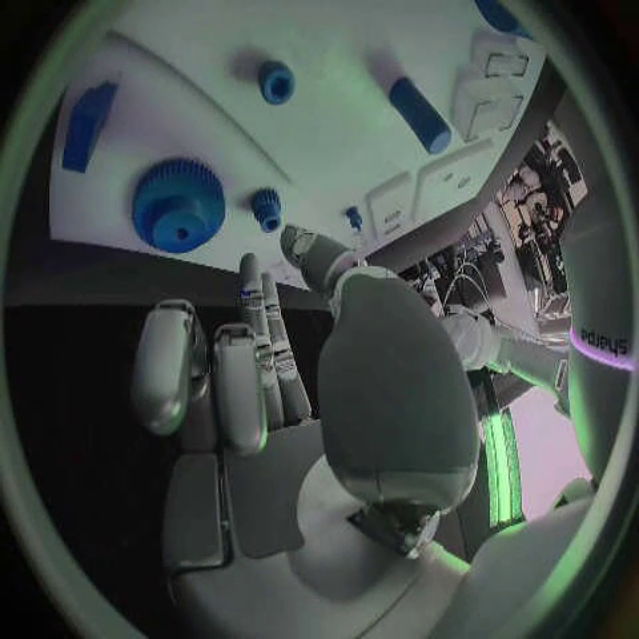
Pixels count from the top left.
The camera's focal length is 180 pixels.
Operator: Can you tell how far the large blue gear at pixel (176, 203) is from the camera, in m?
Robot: 0.073 metres
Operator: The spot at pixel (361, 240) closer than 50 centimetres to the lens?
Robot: yes
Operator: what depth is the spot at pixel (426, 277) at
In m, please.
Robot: 1.343 metres
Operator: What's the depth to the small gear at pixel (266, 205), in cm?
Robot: 11.6 centimetres
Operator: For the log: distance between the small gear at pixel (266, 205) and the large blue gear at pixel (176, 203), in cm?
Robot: 6.1 centimetres
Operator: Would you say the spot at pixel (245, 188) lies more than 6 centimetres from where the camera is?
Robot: yes
